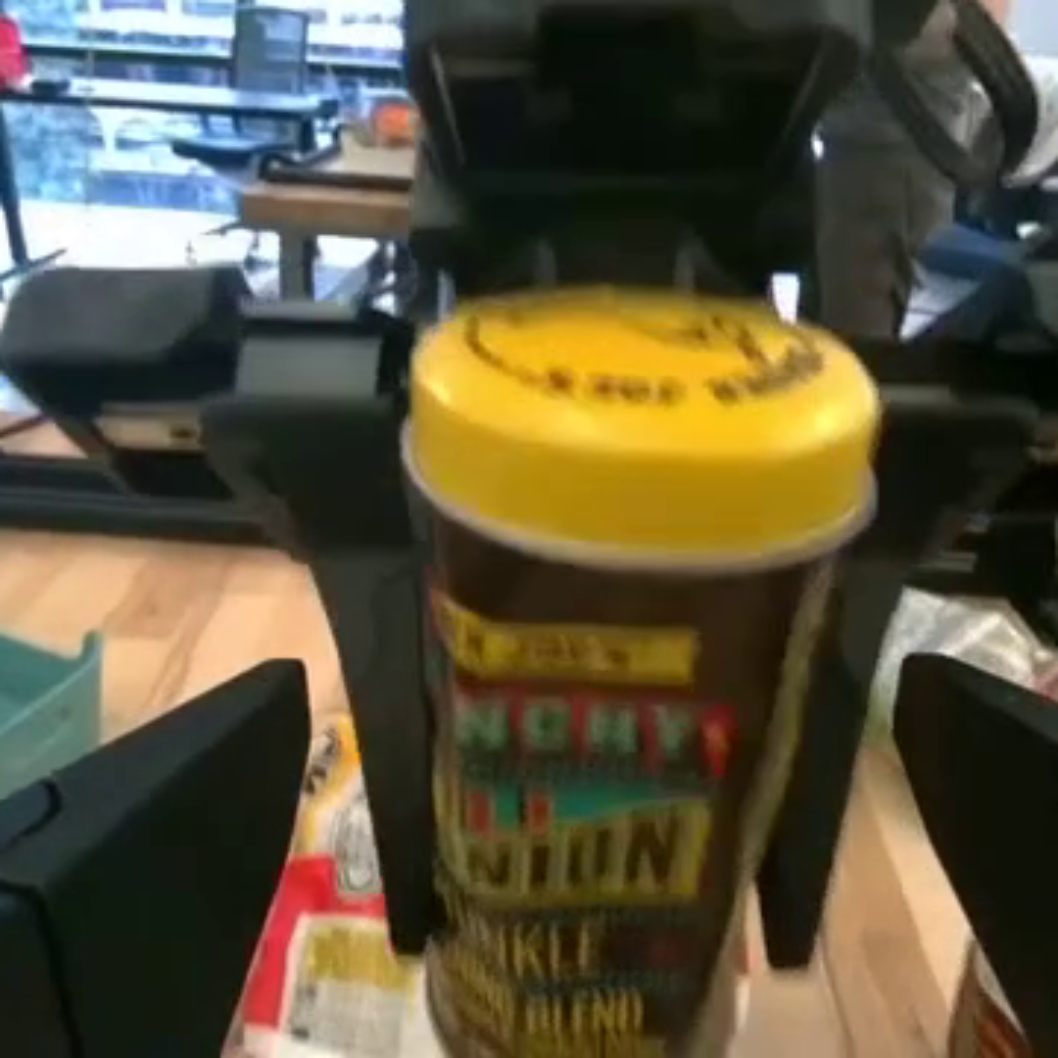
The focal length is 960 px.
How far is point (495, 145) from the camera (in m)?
0.130
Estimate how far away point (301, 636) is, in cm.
52.8
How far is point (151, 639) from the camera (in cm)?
51.7
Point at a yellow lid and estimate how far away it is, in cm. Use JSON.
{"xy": [639, 421], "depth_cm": 8.3}
